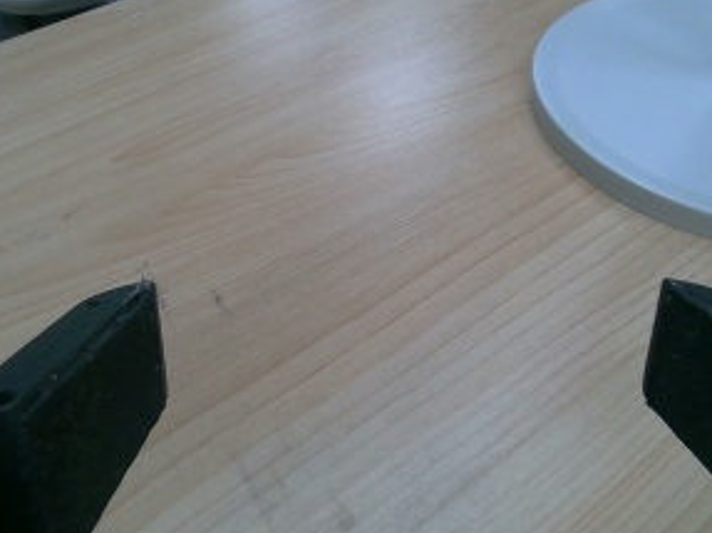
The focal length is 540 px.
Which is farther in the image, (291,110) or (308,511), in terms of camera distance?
(291,110)

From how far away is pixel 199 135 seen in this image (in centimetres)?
29.0

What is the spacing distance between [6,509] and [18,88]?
0.352m

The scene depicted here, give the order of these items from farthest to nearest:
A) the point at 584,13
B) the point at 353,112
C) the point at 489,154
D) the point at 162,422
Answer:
the point at 584,13
the point at 353,112
the point at 489,154
the point at 162,422

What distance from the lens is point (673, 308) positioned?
3.50 inches

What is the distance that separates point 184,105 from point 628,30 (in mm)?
253

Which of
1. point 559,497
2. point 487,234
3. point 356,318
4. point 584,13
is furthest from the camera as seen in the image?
point 584,13

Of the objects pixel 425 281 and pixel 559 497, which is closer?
pixel 559 497

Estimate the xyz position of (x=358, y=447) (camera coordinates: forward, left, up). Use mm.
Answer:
(179, -1, -61)

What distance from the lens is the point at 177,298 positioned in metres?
0.223

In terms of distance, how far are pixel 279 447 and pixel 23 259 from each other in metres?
0.155

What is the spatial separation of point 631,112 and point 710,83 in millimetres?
49

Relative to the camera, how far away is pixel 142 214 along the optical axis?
0.256 metres

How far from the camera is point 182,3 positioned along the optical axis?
38.6cm

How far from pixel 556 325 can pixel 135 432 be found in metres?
0.162

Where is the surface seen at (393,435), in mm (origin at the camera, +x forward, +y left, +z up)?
(181, -12, -57)

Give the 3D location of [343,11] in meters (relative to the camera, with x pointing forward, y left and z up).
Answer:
(0.362, 0.009, 0.171)

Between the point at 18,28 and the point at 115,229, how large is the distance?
1.798 meters

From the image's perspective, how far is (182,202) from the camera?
0.258 m

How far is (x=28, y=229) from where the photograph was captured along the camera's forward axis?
0.255m

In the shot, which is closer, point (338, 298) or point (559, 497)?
point (559, 497)

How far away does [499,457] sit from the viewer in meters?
0.174

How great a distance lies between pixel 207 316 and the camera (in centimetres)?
21.7
